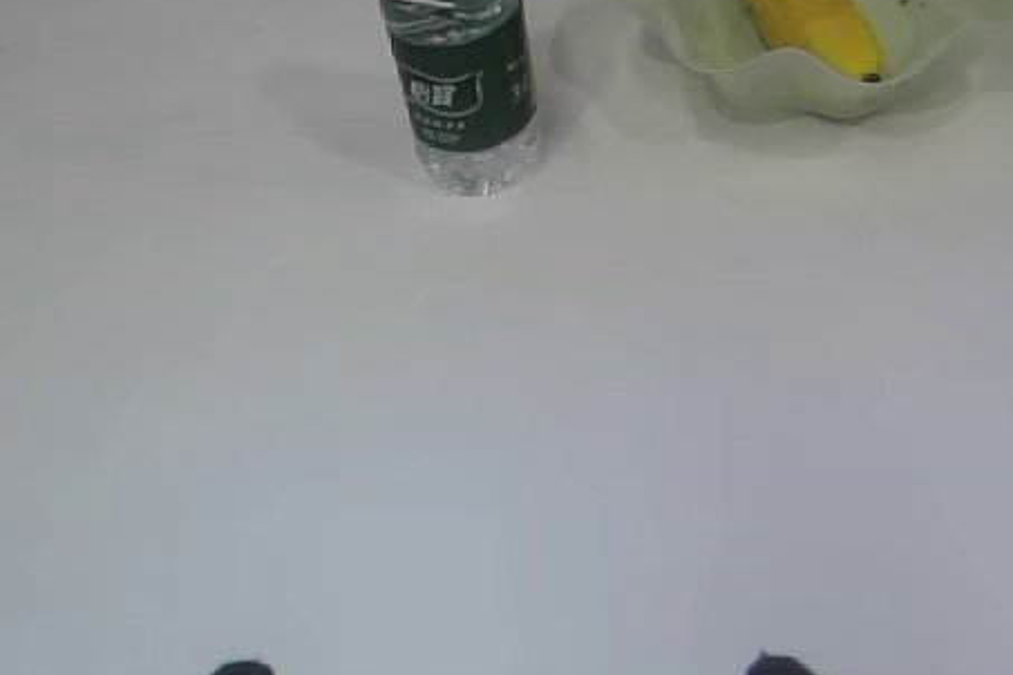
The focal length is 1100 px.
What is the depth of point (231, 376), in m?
0.468
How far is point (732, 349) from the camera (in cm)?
43.6
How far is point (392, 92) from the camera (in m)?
0.577
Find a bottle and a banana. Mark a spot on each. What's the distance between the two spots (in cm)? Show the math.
Bottle: pixel (450, 3), depth ≈ 44.1 cm
Banana: pixel (803, 10), depth ≈ 51.0 cm
Difference across the image ≈ 16.2 cm
Depth difference = 51.0 - 44.1 = 6.9 cm
Straight-line distance = √(difference across the image² + depth difference²) = √(16.2² + 6.9²) = 17.6 cm
